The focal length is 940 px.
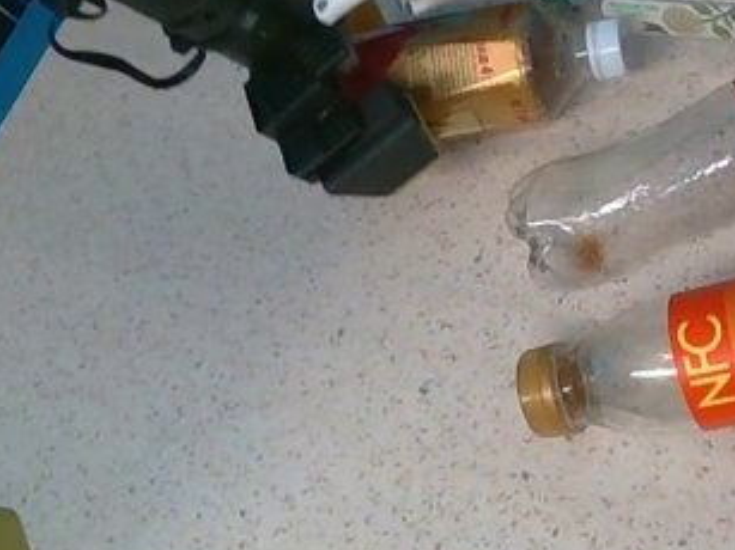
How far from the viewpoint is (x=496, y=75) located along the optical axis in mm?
462

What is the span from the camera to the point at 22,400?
2.039 ft

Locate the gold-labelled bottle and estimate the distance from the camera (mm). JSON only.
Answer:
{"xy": [472, 72], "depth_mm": 467}

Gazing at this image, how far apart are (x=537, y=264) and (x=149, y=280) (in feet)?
0.919

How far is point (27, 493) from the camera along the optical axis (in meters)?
0.586

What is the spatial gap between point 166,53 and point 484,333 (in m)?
0.367

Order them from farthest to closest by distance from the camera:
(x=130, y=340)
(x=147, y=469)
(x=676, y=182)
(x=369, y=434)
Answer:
(x=130, y=340) > (x=147, y=469) > (x=369, y=434) > (x=676, y=182)

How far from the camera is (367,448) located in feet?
1.574

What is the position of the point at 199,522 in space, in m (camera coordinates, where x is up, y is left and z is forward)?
(-0.129, 0.086, 0.513)

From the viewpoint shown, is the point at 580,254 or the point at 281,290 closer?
the point at 580,254

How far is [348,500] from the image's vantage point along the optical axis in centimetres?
47.3

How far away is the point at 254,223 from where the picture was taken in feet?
1.916

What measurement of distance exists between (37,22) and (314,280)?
43.7 centimetres

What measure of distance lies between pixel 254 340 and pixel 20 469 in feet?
0.563

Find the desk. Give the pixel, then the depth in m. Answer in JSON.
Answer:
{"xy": [190, 532], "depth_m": 0.513}

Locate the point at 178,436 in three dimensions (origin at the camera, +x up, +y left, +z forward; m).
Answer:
(-0.089, 0.103, 0.545)

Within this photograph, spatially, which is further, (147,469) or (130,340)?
(130,340)

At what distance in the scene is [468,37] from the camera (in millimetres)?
469

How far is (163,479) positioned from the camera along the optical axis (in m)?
0.537
